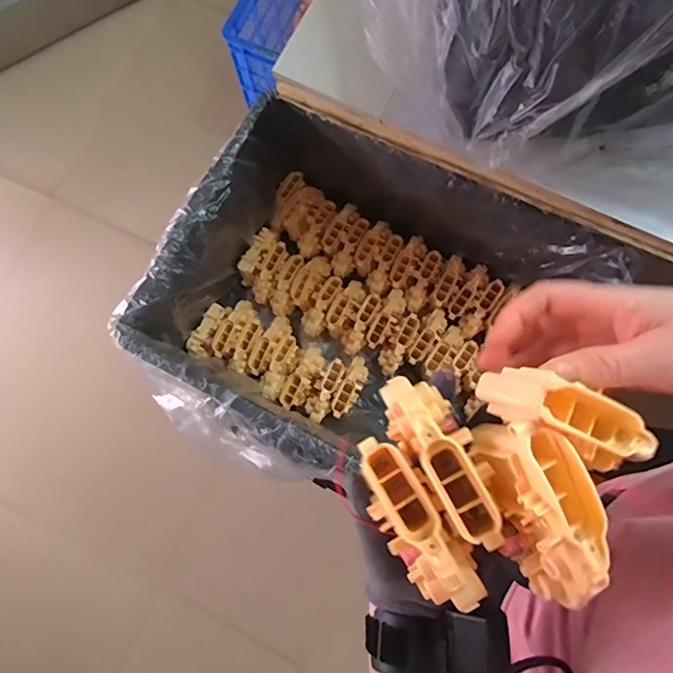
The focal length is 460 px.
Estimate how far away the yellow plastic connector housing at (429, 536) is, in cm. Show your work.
Edge pixels: (359, 444), (474, 608)
Actual size ≈ 10.9 cm
Size in the image = √((474 - 359)² + (608 - 444)²) = 200 px
Depth = focal length × actual size / size in the image = 460 × 10.9 / 200 = 25.1 cm
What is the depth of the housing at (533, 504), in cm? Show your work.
Edge pixels: (504, 425), (580, 609)
Actual size ≈ 10.1 cm
Size in the image = √((580 - 504)² + (609 - 425)²) = 199 px
Depth = focal length × actual size / size in the image = 460 × 10.1 / 199 = 23.3 cm
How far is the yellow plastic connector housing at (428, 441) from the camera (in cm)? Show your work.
Edge pixels: (389, 381), (504, 543)
Actual size ≈ 11.0 cm
Size in the image = √((504 - 389)² + (543 - 381)²) = 199 px
Depth = focal length × actual size / size in the image = 460 × 11.0 / 199 = 25.4 cm
